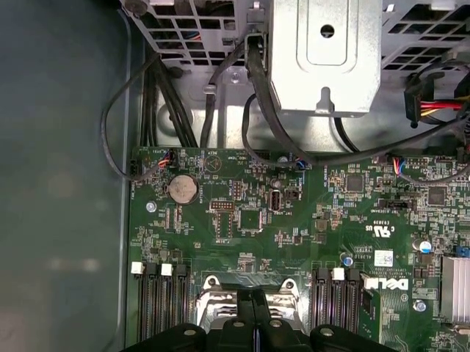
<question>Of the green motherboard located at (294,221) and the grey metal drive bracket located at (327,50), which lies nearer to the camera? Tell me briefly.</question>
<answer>I'd say the grey metal drive bracket.</answer>
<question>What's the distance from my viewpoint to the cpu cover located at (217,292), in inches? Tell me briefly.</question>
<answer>Roughly 7.8 in.</answer>
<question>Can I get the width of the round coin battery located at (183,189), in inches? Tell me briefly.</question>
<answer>It measures about 0.8 in.</answer>
